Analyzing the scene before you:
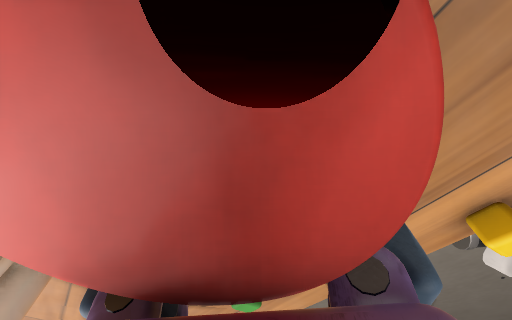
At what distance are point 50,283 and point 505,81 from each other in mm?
609

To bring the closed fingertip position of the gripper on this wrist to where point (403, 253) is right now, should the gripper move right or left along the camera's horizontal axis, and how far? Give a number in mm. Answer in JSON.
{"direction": "right", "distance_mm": 39}

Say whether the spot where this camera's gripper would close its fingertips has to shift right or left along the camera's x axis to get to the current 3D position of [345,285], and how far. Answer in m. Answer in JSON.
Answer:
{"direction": "right", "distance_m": 0.022}

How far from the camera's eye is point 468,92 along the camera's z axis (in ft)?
0.487

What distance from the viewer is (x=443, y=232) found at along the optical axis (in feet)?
0.798

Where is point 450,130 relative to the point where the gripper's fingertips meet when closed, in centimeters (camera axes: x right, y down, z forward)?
(14.6, -0.5, 3.2)

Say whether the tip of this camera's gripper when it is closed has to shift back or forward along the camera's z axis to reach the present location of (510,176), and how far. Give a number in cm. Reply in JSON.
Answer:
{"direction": "forward", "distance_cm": 5.6}

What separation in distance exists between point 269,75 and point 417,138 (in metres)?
0.015

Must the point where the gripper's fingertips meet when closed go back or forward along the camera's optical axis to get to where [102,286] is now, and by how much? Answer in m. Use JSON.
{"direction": "back", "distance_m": 0.090}

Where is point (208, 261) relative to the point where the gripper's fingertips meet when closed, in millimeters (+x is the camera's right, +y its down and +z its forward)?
(-6, 34, -98)

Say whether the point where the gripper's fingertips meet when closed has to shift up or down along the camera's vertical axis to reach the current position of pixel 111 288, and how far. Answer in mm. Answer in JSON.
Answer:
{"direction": "down", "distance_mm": 43}

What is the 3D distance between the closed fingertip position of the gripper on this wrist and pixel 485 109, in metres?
0.163

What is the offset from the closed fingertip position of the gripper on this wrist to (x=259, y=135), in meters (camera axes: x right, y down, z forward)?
(0.002, 0.015, -0.113)

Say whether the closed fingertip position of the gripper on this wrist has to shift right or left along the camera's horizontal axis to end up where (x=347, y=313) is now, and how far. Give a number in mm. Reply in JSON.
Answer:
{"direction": "right", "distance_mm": 18}

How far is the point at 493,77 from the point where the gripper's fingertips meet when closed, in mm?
157

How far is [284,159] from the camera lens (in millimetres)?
23

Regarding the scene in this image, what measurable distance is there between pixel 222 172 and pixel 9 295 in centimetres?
38.2

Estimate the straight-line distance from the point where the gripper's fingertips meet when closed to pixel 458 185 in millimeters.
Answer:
198

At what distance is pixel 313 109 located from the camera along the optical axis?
0.019 m

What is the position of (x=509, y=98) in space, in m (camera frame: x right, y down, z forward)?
(0.170, -0.041, 0.150)
